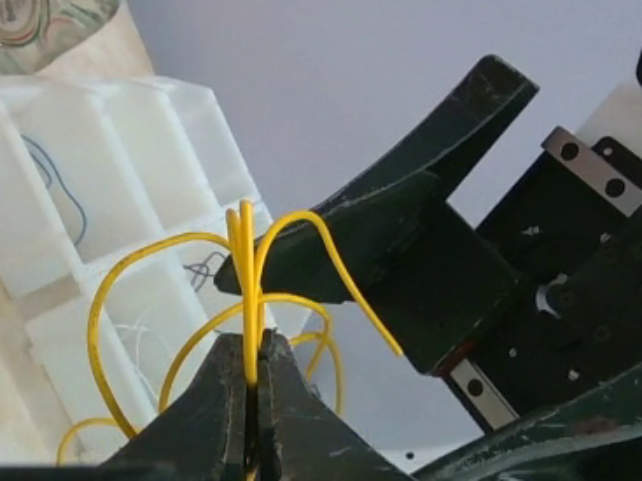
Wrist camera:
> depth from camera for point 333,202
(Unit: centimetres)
22.2 centimetres
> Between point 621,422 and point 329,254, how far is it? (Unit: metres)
0.097 metres
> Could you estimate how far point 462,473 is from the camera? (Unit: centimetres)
16.7 centimetres
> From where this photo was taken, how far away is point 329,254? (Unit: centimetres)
22.6 centimetres
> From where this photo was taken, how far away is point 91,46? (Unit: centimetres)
74.5 centimetres
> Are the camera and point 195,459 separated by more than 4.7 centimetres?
yes
